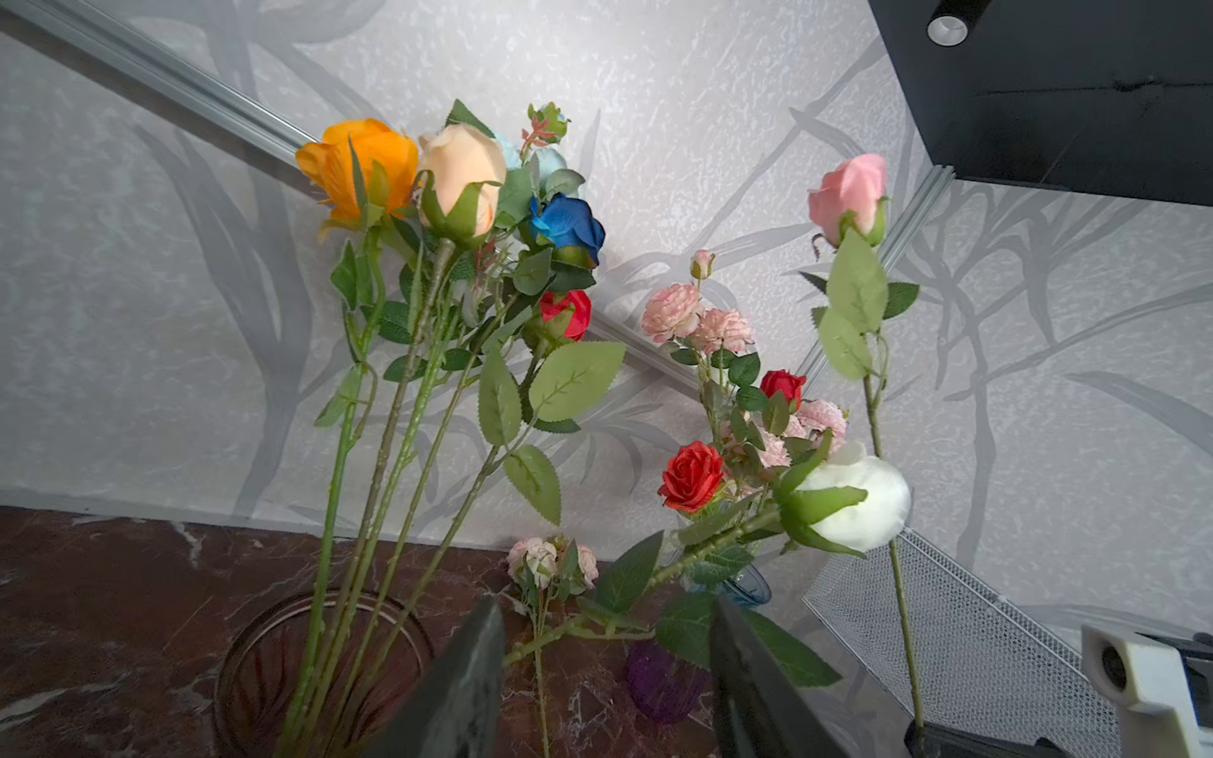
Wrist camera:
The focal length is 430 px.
(1) What is the depth value of the big leaf seen at (575, 377)?
A: 15.4 centimetres
B: 50.6 centimetres
C: 27.9 centimetres
Solution: C
(2) The big leaf seen at (575, 377) less wide than 3 centimetres?
A: No
B: Yes
Solution: A
(3) I want to know how far the white rose seen at (869, 522) is from the camera.
A: 10.4 centimetres
B: 20.6 centimetres
Solution: B
